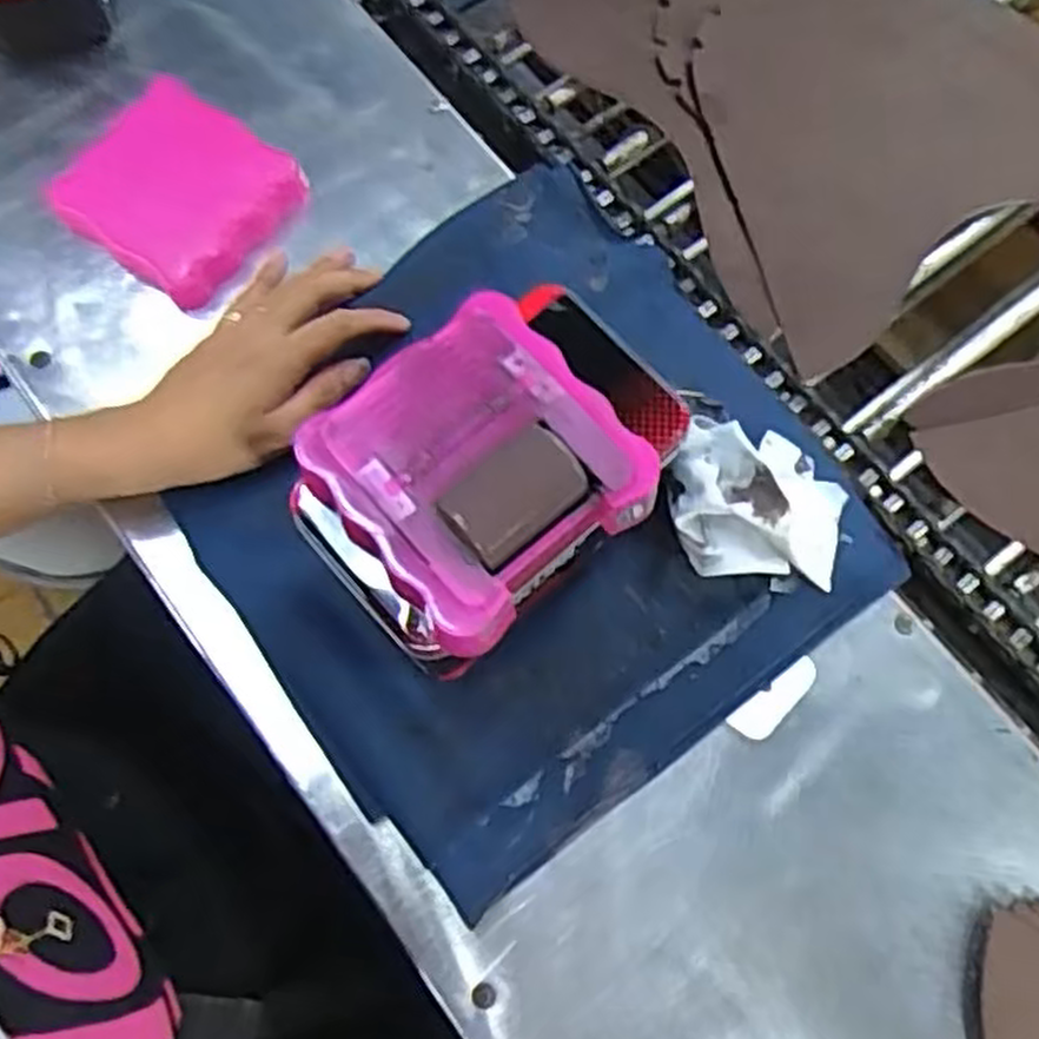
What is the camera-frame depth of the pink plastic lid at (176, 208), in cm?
53.0
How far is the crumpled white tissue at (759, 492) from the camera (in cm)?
46.9
